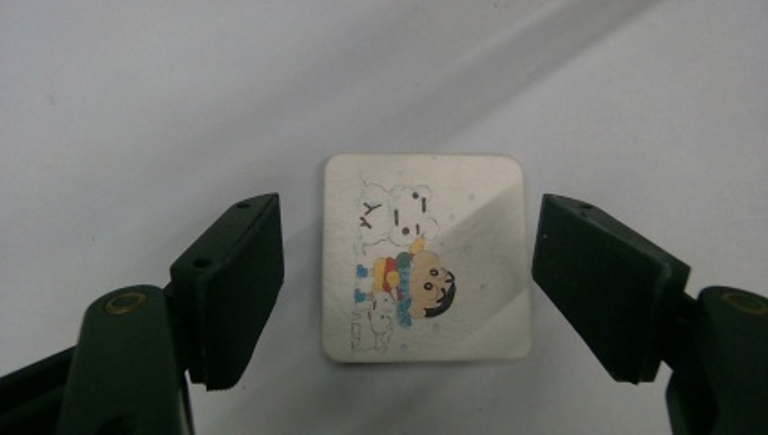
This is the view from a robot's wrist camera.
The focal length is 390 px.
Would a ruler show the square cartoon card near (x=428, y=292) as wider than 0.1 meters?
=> No.
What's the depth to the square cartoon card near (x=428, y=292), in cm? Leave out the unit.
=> 11.0
